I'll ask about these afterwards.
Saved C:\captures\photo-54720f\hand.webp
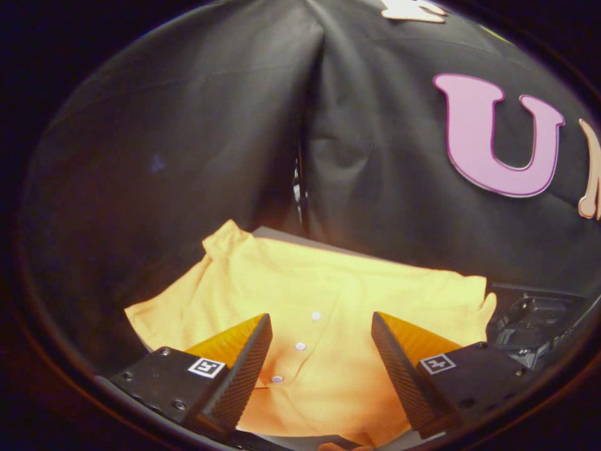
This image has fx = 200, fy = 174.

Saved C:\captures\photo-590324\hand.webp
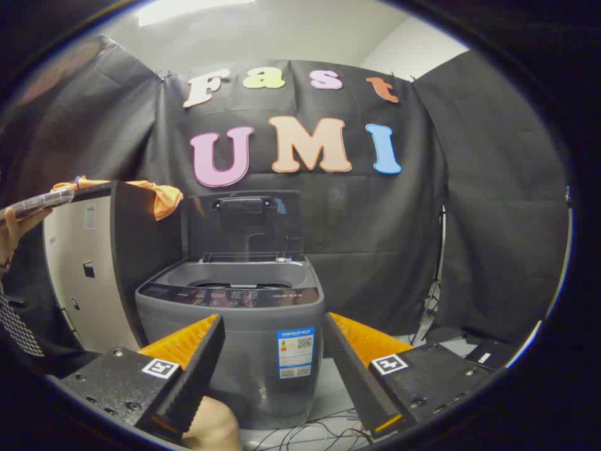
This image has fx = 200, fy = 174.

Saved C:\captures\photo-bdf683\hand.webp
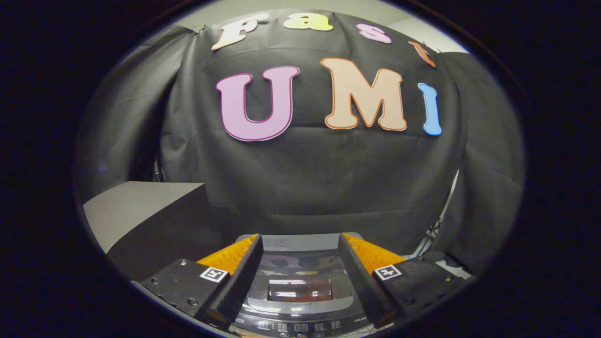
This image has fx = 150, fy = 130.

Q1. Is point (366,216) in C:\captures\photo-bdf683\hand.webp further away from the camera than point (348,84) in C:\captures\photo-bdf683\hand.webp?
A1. yep

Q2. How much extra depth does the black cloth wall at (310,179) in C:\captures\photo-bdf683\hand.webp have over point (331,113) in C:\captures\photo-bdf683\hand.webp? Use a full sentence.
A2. Along the optical axis, the black cloth wall at (310,179) in C:\captures\photo-bdf683\hand.webp is offset behind point (331,113) in C:\captures\photo-bdf683\hand.webp by 73 mm.

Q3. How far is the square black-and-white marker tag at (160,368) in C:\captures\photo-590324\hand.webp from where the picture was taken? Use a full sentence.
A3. The square black-and-white marker tag at (160,368) in C:\captures\photo-590324\hand.webp sits 50 mm from the camera.

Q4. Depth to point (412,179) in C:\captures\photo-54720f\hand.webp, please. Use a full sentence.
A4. Point (412,179) in C:\captures\photo-54720f\hand.webp appears at a camera distance of 436 mm.

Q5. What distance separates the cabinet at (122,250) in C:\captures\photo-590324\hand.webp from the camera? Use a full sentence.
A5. The camera is separated from the cabinet at (122,250) in C:\captures\photo-590324\hand.webp by 264 mm.

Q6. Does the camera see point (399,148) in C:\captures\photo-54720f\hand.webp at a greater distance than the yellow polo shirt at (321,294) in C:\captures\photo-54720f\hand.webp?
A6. yep

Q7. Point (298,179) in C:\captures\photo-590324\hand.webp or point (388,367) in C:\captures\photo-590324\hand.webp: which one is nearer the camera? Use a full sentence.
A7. Looking at point (298,179) in C:\captures\photo-590324\hand.webp and point (388,367) in C:\captures\photo-590324\hand.webp, the camera sits closer to point (388,367) in C:\captures\photo-590324\hand.webp.

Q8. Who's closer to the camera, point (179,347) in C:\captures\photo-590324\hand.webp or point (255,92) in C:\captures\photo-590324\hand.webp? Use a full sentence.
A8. In the depth comparison of point (179,347) in C:\captures\photo-590324\hand.webp and point (255,92) in C:\captures\photo-590324\hand.webp, the closer one is point (179,347) in C:\captures\photo-590324\hand.webp.

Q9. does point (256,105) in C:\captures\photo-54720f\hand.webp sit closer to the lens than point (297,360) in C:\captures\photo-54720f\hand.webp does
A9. nope

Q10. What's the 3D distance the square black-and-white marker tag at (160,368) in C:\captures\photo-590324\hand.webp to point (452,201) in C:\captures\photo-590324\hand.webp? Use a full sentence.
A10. Going straight from the square black-and-white marker tag at (160,368) in C:\captures\photo-590324\hand.webp to point (452,201) in C:\captures\photo-590324\hand.webp covers 1159 mm.

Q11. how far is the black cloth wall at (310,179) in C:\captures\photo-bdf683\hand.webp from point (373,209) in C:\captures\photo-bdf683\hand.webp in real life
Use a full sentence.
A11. The actual distance between point (373,209) in C:\captures\photo-bdf683\hand.webp and the black cloth wall at (310,179) in C:\captures\photo-bdf683\hand.webp is close to 300 mm.

